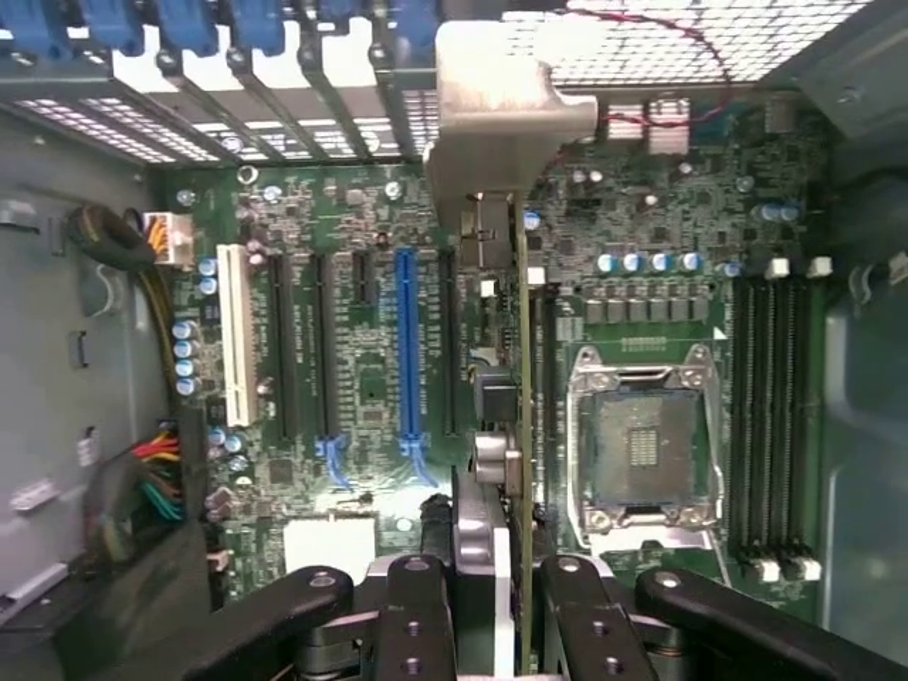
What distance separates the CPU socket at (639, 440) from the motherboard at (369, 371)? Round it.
14 cm

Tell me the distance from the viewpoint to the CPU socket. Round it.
28 cm

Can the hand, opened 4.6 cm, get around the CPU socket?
No

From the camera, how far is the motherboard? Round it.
27 cm

